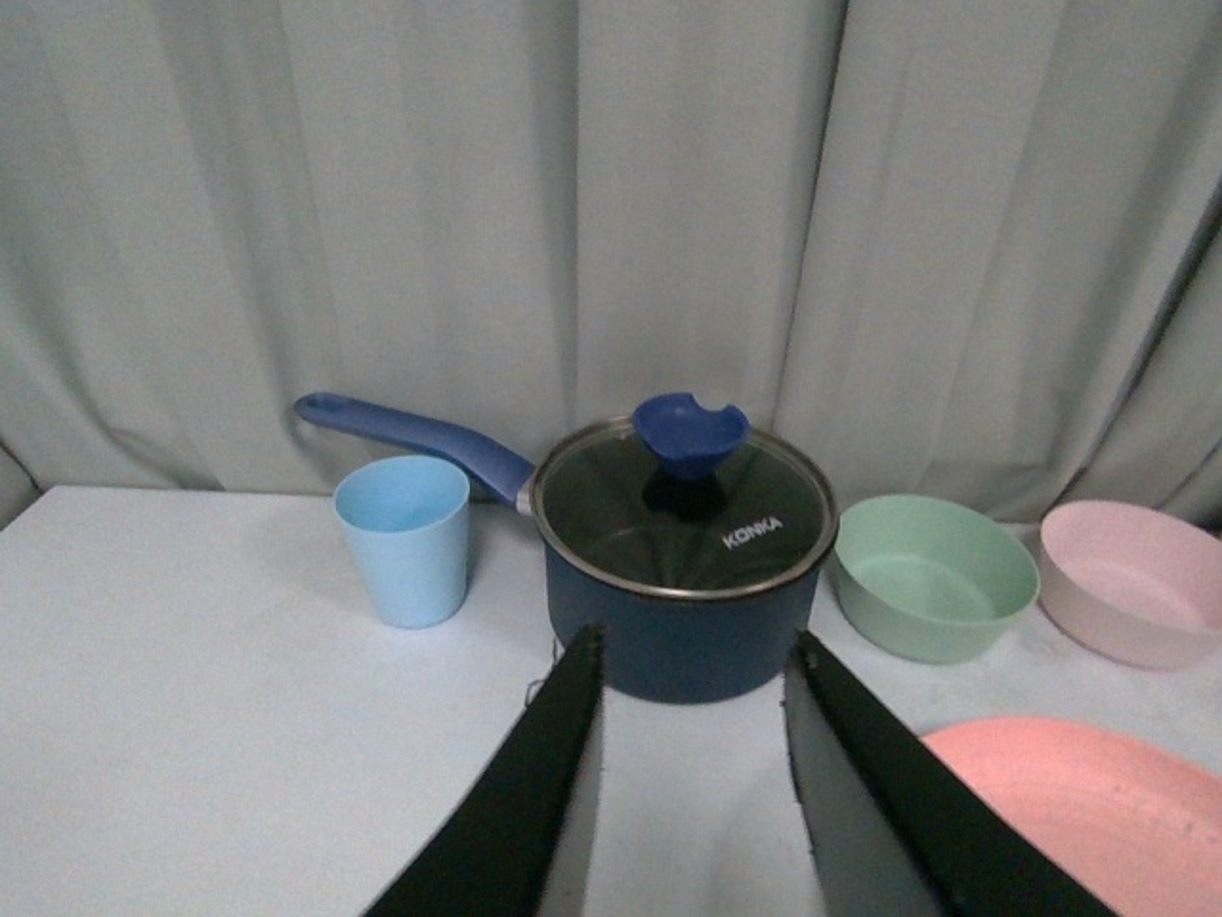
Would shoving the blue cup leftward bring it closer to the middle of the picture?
No.
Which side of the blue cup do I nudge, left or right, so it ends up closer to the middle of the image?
Left.
